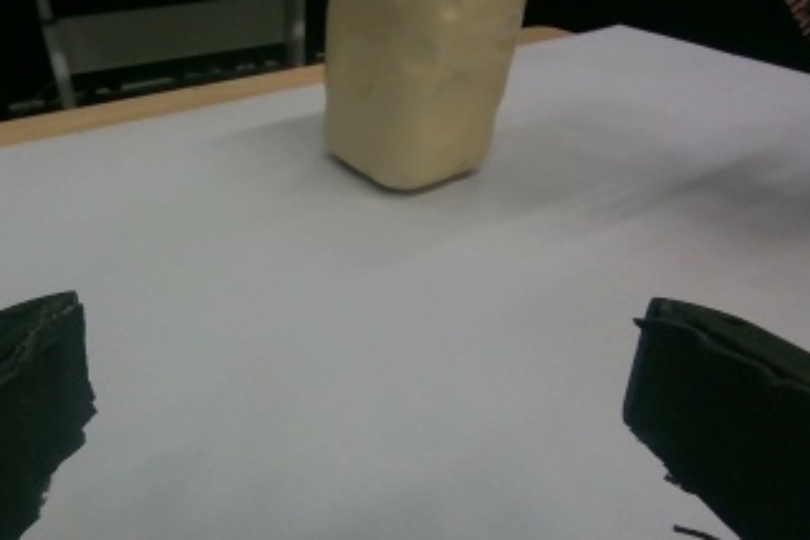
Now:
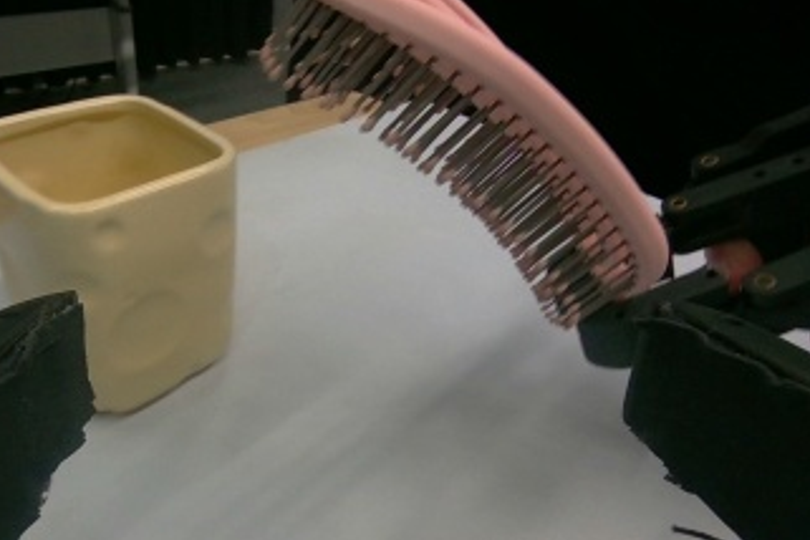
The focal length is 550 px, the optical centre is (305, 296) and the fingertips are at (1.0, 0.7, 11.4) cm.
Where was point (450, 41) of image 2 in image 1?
out of view
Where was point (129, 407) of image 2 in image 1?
[416, 185]
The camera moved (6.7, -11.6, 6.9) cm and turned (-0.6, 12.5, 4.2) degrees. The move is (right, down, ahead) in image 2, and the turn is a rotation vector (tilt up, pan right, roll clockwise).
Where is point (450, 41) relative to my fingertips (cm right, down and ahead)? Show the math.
In image 1: out of view, so can't triangulate
Depth ~ 10.5 cm
Right of the camera = (x - centre x) * depth / focal length = (450 - 305) * 10.5 / 550 = 2.8 cm
Down from the camera = (y - centre y) * depth / focal length = (41 - 296) * 10.5 / 550 = -4.9 cm
Offset = (right, down, depth) - fingertips = (2.8, -4.9, 10.5) - (1.0, 0.7, 11.4) = (1.8, -5.6, -0.9) cm
Is that point where the fingertips would close? no
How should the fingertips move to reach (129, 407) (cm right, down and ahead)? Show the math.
In image 1: (416, 185)
Lens distortion: small
With the camera's turn undone = (416, 185) rotated by (0.6, -12.5, -4.2) degrees = (286, 178)
Parallax in y = 178 - 407 = -229 px
Pixels from centre = 178 - 296 = -118 px
Depth = (focal length * move down - pixels from centre * move ahead) / parallax = (550 * (-11.6) - (-118) * 6.9) / (-229) = (-6380 - (-814.2)) / (-229) = -5565.8 / (-229) = 24.3 cm
Right of the camera = (x - centre x) * depth / focal length = (129 - 305) * 24.3 / 550 = -7.8 cm
Down from the camera = (y - centre y) * depth / focal length = (407 - 296) * 24.3 / 550 = 4.9 cm
Offset = (right, down, depth) - fingertips = (-7.8, 4.9, 24.3) - (1.0, 0.7, 11.4) = (-8.8, 4.2, 12.9) cm
Is that point where the fingertips would close? no
